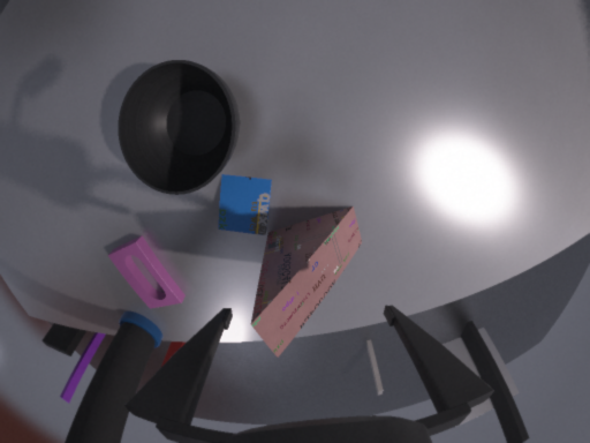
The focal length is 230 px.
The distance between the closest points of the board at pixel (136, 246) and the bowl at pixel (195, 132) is 110 mm.
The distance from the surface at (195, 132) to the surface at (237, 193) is 72 mm.
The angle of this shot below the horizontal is 62 deg.
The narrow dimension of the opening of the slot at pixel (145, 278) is 36 mm.
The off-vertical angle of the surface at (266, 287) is 0 deg.
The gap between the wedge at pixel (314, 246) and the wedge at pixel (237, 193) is 4 mm.
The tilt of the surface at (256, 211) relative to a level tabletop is 14 deg.
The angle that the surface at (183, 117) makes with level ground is 0 deg.
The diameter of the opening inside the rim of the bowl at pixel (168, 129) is 99 mm.
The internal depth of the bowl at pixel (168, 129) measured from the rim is 48 mm.
